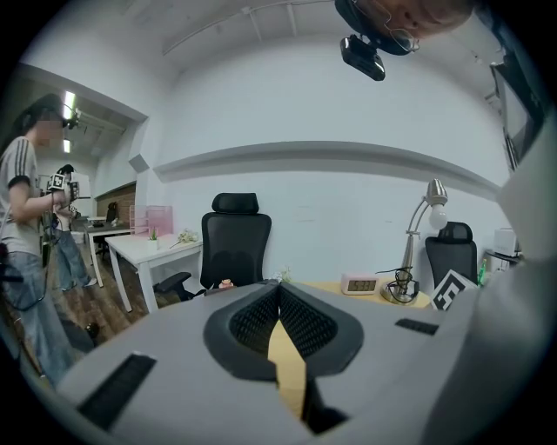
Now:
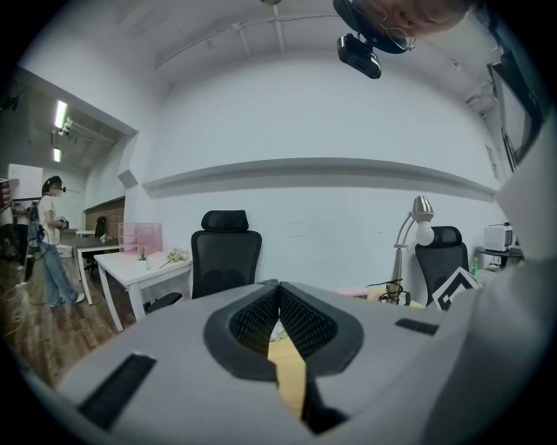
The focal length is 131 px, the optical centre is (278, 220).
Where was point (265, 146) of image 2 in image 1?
[277, 128]
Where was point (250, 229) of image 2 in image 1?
[260, 211]
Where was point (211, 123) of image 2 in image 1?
[221, 106]
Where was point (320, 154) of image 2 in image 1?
[333, 137]
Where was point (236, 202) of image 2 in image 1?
[246, 184]
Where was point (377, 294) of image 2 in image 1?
[385, 281]
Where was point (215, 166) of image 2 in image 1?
[226, 148]
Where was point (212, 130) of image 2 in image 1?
[223, 113]
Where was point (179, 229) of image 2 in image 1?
[190, 211]
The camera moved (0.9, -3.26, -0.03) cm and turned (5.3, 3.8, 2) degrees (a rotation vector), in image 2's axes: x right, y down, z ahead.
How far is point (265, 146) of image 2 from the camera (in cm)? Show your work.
Same point in image 1: (277, 128)
Lens distortion: too large to triangulate
Depth by eye ~ 80.7 cm
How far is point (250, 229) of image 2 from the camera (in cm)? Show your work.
Same point in image 1: (260, 211)
Lens distortion: small
Corrected for the turn = (260, 211) rotated by (-5.3, -3.8, -2) degrees = (251, 224)
Shift in y = 224 - 229 = -5 px, too small to triangulate
Depth by eye ~ 95.4 cm
